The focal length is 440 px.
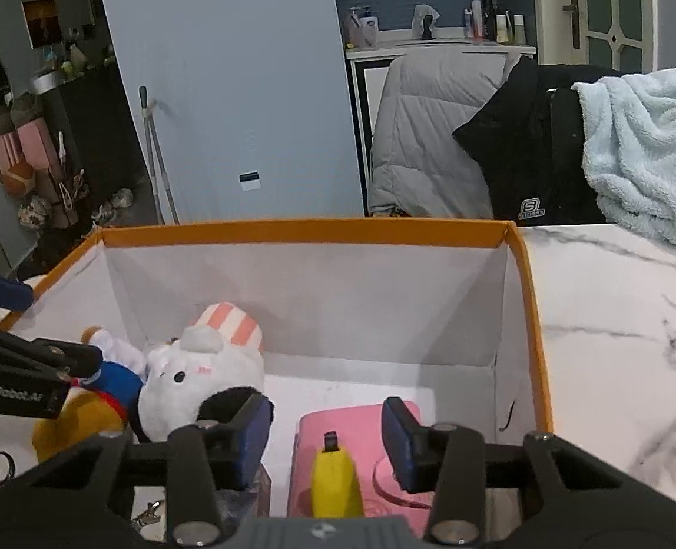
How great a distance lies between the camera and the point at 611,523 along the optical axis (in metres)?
0.048

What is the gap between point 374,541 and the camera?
5.1 cm

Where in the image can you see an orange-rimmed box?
(311, 227)

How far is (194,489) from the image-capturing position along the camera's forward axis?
0.064 metres

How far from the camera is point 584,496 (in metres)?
0.056

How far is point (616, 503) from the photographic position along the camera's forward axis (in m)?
0.053
